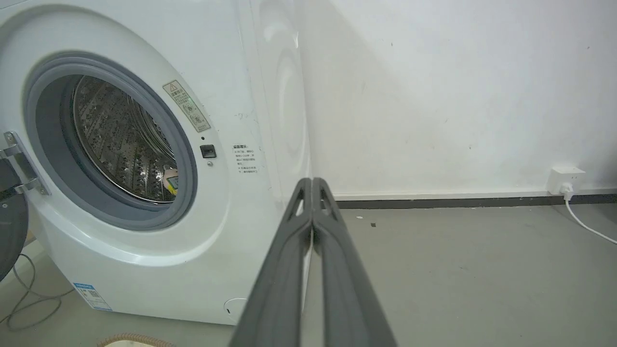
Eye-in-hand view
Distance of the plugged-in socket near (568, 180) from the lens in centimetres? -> Roughly 77.6 cm from the viewpoint.
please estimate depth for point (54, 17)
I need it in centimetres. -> That's 31.4 cm.
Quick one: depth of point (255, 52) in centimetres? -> It's 31.7 cm away.
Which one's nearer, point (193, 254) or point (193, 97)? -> That would be point (193, 97).
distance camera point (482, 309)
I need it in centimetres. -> Roughly 57.1 cm.
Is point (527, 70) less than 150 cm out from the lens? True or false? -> True
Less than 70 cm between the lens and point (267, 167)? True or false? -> True
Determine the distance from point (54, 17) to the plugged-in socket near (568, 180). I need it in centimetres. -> Best guess: 136.7 cm.
